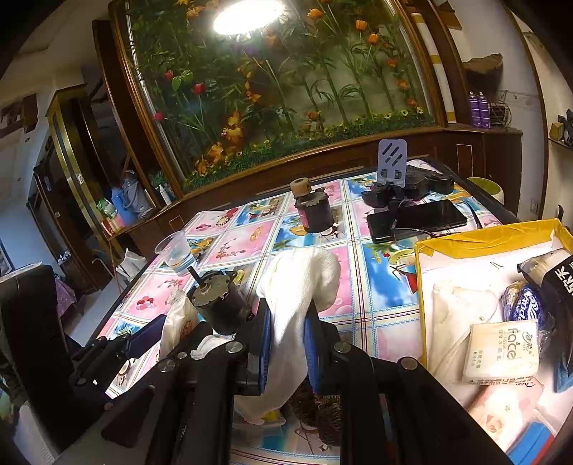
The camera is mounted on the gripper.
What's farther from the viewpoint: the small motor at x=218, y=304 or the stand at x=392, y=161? the stand
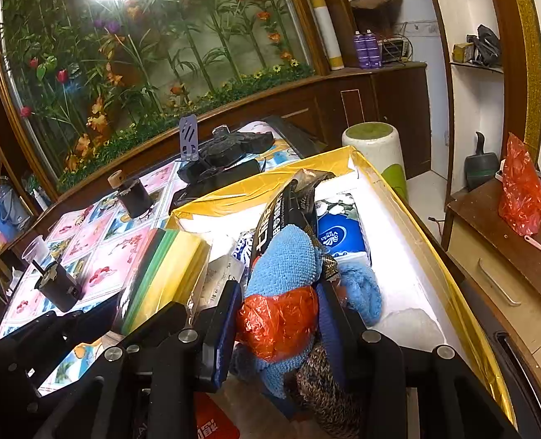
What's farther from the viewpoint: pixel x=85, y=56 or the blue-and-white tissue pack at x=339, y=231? pixel x=85, y=56
